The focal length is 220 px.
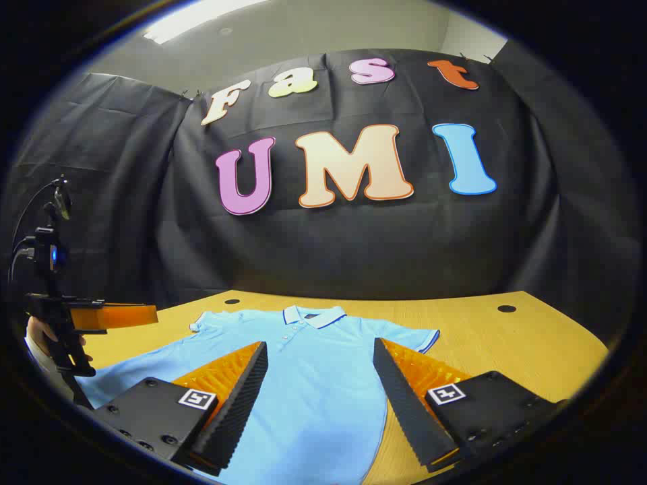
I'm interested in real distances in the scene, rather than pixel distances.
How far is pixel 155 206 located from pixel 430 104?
129.5cm

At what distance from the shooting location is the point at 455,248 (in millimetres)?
568

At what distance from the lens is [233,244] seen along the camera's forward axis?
792 millimetres

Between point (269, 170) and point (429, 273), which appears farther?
point (269, 170)

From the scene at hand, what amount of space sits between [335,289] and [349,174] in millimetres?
431

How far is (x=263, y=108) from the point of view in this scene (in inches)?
29.54

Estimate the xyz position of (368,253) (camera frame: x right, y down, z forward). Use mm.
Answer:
(142, 39, 660)

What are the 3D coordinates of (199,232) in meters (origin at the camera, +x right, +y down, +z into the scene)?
(-0.540, -0.056, 0.832)

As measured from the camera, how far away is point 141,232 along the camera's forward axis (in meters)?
0.726

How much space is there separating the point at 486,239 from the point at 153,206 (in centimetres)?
137.0

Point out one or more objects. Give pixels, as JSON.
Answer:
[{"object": "table", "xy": [528, 350]}]

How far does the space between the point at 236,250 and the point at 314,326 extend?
49.1 cm

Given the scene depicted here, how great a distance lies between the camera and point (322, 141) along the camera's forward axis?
687 millimetres

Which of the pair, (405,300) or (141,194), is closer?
(405,300)

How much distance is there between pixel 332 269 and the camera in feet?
2.305

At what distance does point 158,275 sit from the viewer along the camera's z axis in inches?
32.21

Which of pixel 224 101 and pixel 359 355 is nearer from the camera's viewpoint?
pixel 359 355

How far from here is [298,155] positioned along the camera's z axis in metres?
0.708
